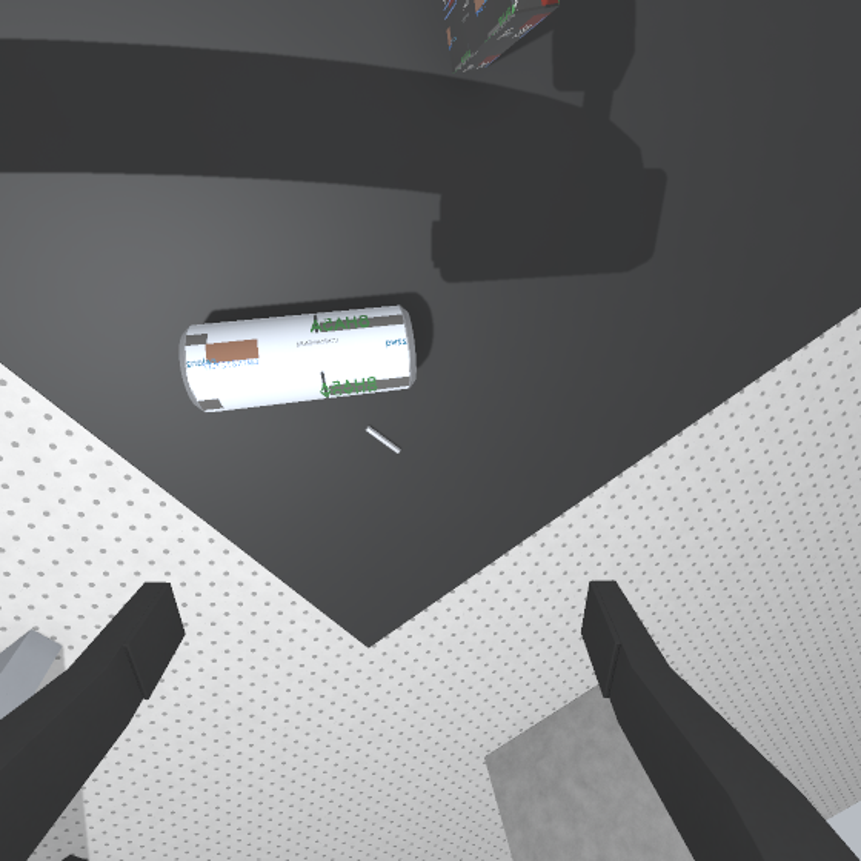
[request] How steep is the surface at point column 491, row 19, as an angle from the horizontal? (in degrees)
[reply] 90
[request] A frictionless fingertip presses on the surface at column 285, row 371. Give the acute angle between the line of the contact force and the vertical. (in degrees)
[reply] 2
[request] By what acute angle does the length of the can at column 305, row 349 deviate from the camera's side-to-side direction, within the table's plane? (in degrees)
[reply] 3
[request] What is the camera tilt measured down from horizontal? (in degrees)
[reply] 63
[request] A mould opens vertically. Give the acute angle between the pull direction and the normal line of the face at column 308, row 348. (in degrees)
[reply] 28
